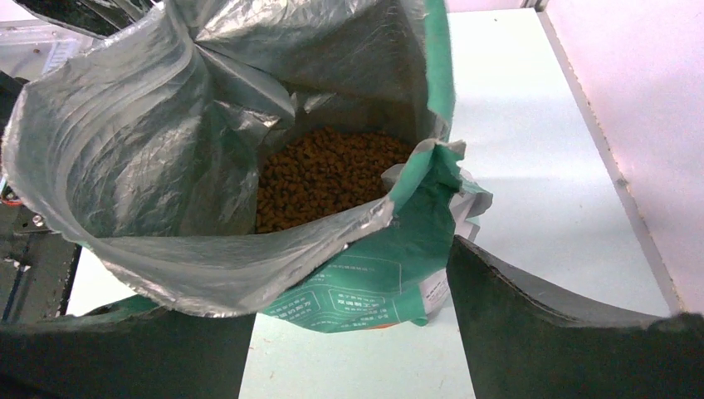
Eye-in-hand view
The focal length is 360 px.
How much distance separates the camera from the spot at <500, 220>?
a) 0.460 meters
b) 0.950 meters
a
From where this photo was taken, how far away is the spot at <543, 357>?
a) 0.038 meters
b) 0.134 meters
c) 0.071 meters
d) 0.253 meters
c
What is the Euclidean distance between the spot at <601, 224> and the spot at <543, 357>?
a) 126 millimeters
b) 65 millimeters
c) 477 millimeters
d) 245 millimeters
c
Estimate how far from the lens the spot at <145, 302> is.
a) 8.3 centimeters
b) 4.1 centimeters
a
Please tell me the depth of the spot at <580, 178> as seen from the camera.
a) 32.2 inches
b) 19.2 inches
b
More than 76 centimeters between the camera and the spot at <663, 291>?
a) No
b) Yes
a
